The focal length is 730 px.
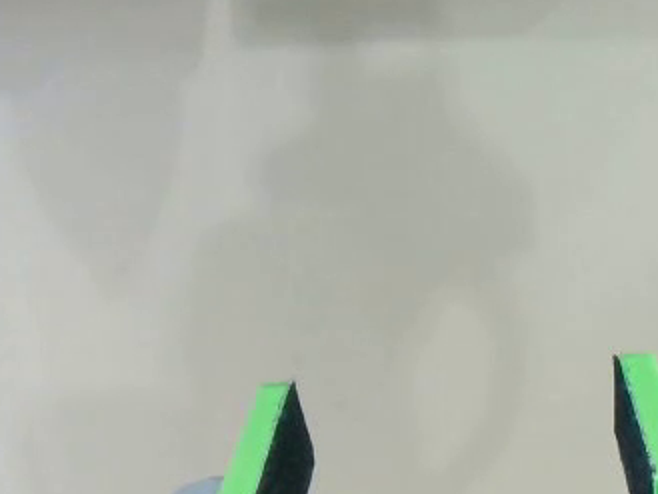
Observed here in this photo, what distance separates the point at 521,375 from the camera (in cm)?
35.5

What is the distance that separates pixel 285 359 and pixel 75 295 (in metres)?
0.11

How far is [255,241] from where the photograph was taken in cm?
34.3

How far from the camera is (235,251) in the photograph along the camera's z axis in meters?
0.34

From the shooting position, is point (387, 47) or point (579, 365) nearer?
point (387, 47)

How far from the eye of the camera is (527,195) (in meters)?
0.33

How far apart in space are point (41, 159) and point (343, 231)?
6.02 inches

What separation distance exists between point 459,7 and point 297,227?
126mm

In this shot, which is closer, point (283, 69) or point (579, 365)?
point (283, 69)

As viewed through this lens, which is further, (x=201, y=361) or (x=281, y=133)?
(x=201, y=361)

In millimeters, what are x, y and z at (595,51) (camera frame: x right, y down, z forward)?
(123, -92, 316)

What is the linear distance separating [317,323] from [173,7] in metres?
0.16

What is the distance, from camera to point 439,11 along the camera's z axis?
1.034 feet

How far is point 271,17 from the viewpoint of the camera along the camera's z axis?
0.32 meters

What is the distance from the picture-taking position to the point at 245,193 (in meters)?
0.34

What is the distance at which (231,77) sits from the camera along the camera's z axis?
0.33 metres

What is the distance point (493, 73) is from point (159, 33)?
156 millimetres

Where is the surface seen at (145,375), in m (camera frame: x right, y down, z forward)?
(-0.095, 0.065, 0.362)

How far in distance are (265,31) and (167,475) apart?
23.4cm

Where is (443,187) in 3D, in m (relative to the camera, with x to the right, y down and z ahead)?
(0.053, -0.028, 0.334)

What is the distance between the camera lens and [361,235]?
341mm
